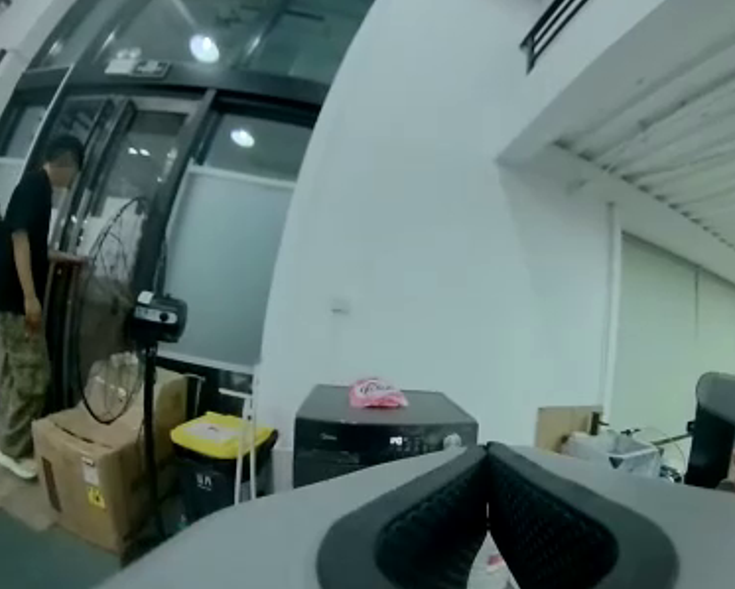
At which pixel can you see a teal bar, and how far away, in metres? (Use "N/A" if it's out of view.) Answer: N/A
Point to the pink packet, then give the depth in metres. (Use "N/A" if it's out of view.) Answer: 375,394, 1.1 m
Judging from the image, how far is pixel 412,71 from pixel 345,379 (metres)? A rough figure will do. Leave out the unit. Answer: 2.0
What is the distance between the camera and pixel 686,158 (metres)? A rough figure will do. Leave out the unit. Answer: 1.2
